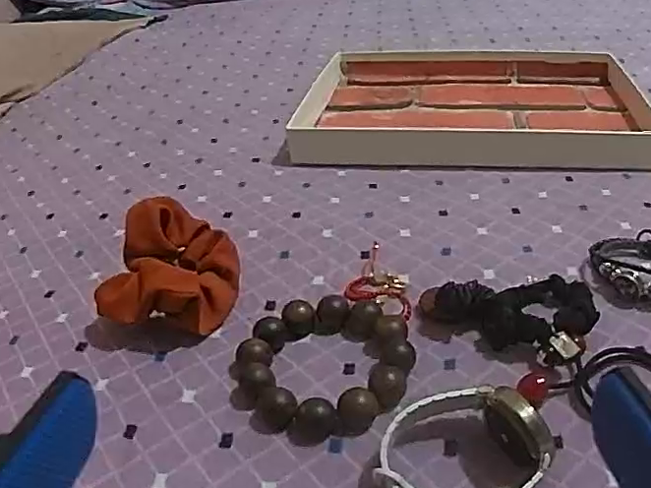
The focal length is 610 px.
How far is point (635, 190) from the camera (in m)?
0.450
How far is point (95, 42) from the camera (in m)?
1.025
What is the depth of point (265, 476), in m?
0.260
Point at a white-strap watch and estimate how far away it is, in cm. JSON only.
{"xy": [516, 425], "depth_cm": 24.0}
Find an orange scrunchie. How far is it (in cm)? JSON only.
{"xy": [161, 270], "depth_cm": 32.7}
